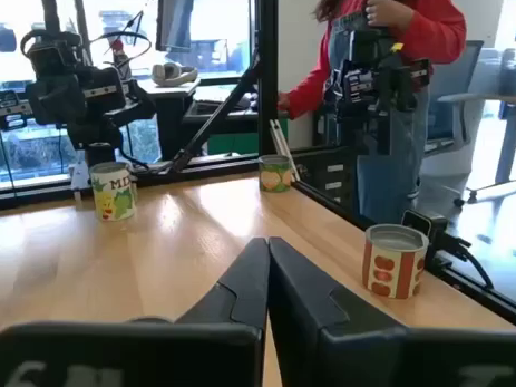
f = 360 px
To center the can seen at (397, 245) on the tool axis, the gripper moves 6.7 in to the right and 5.4 in down.
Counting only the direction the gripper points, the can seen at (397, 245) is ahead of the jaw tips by 10.0 in.
